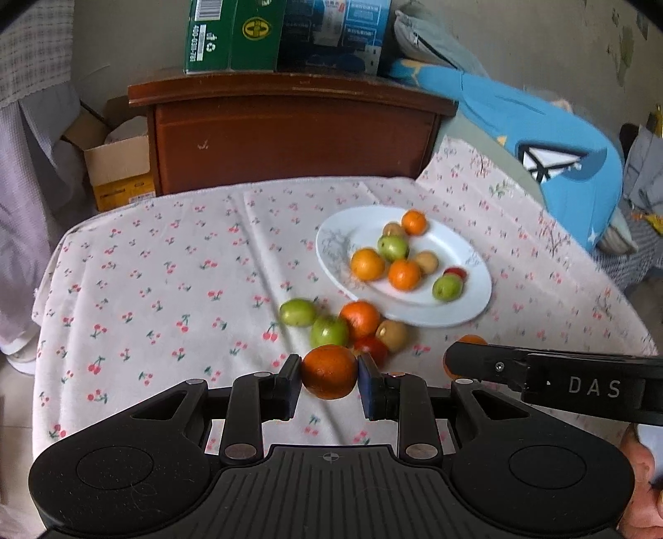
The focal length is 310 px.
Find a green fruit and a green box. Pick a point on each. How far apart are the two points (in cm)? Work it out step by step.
Green fruit: at (298, 313), depth ≈ 24.9 cm
Green box: at (231, 34), depth ≈ 25.7 cm
Difference in the image plane ≈ 32.8 cm
Depth difference = 25.7 − 24.9 = 0.8 cm
Total distance = √(difference in the image plane² + depth difference²) = √(32.8² + 0.8²) = 32.8 cm
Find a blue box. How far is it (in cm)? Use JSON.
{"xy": [339, 34], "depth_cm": 47.4}
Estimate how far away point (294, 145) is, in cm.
41.0
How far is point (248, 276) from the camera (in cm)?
29.5
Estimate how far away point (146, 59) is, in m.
0.489
